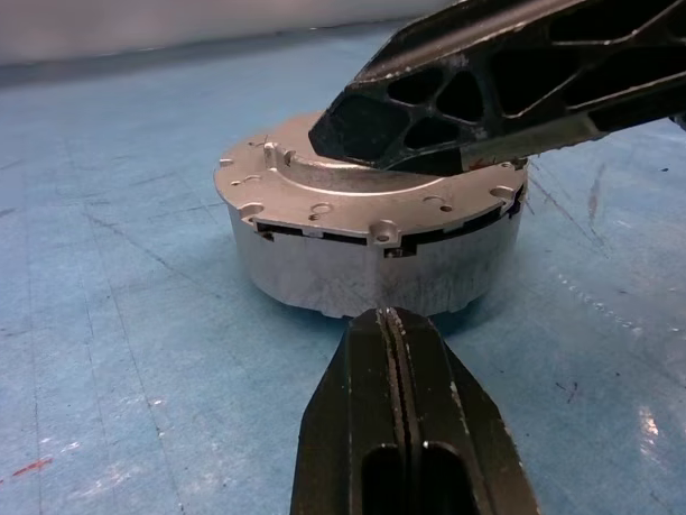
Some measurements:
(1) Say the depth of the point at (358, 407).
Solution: 65 millimetres
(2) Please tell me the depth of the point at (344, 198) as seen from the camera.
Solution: 115 millimetres
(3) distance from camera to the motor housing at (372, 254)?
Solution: 104 millimetres
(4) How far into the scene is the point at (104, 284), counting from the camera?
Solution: 156 millimetres
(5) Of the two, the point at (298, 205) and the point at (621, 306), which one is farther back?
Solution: the point at (621, 306)
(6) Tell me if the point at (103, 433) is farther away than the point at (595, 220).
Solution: no
